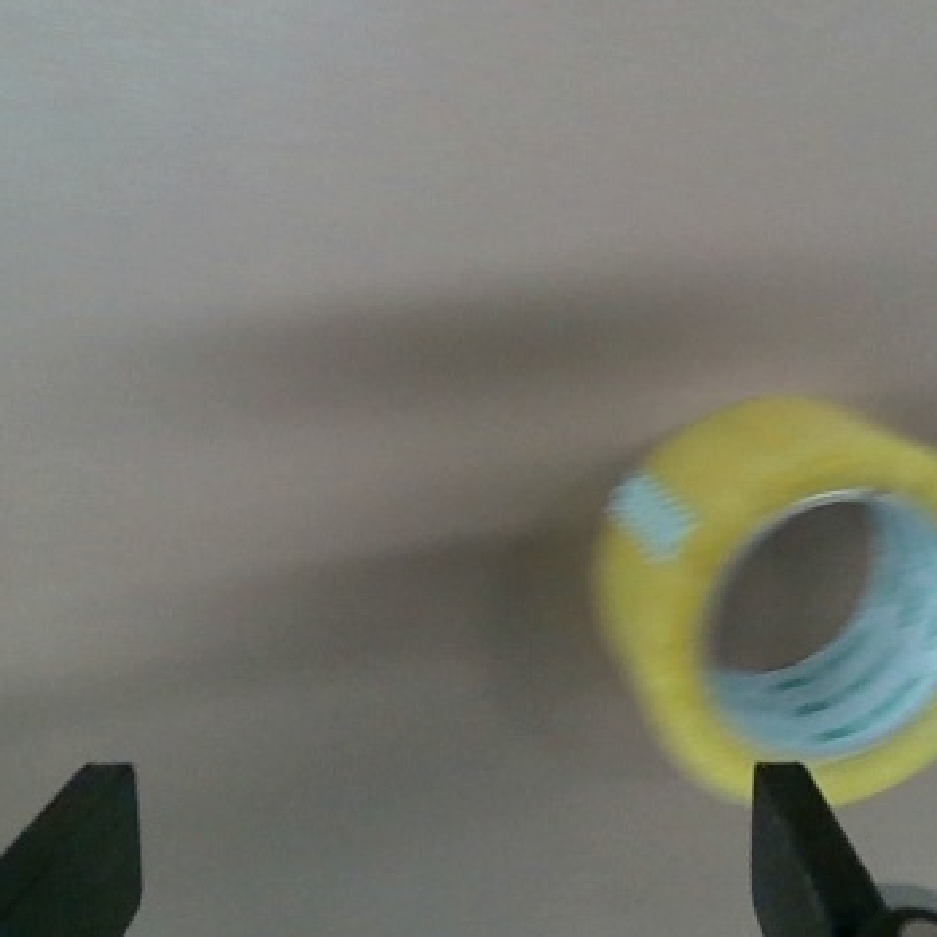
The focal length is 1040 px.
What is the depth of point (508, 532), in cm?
31.4
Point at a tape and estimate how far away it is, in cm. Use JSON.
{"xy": [919, 661], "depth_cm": 30.4}
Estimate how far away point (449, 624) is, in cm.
31.7
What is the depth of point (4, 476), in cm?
28.4
